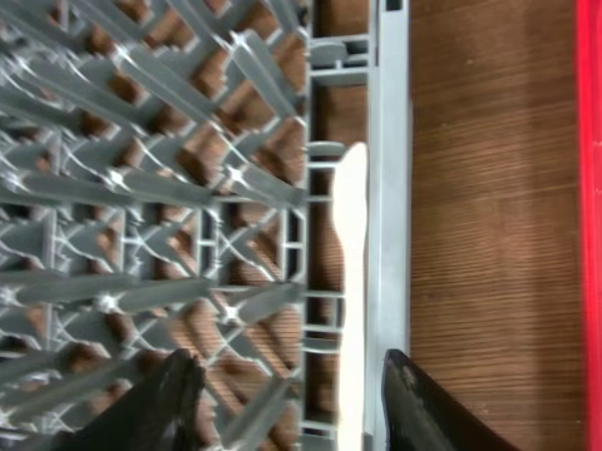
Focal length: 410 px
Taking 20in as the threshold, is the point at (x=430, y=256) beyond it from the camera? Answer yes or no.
no

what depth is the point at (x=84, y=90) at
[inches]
8.6in

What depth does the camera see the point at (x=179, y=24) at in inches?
10.4in

